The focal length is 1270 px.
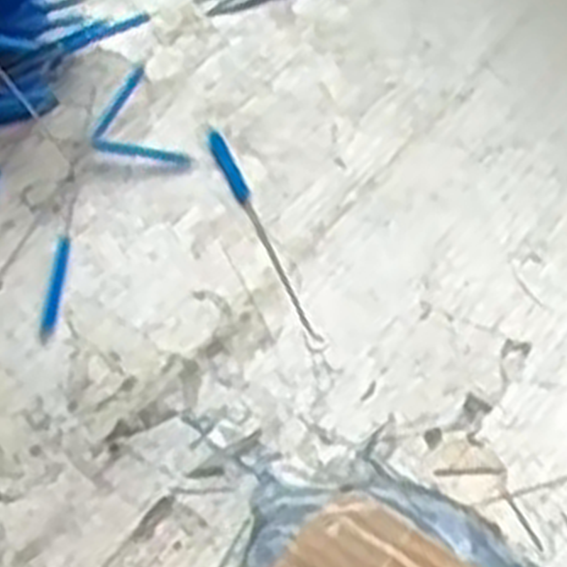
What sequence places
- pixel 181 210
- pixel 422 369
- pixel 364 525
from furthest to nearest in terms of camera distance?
pixel 181 210 > pixel 422 369 > pixel 364 525

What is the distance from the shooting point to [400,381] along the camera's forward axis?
1.643ft

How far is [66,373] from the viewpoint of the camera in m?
0.51

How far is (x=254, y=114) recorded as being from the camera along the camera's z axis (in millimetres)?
600

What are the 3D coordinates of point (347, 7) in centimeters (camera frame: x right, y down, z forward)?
(3.3, -14.3, 65.0)

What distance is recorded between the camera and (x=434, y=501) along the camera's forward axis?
0.47m

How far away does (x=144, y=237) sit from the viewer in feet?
1.81

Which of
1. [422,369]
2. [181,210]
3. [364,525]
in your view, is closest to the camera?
[364,525]

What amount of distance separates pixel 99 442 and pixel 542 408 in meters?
0.17

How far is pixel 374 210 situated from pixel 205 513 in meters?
0.16

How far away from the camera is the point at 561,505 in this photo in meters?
0.47

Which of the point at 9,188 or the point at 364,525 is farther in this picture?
the point at 9,188

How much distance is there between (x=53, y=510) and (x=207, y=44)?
0.26m

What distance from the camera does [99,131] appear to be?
58.2 cm

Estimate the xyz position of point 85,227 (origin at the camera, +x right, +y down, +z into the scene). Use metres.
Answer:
(-0.085, -0.024, 0.554)

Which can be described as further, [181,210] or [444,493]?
[181,210]

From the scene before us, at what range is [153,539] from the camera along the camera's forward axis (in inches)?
18.35

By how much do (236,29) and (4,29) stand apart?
11.8 centimetres

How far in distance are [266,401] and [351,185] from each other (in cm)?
11.9

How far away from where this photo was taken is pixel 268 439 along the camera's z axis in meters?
0.49

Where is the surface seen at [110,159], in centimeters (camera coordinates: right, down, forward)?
(-7.8, -5.6, 57.6)

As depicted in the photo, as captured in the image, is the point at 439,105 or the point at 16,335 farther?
the point at 439,105

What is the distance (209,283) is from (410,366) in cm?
9.2
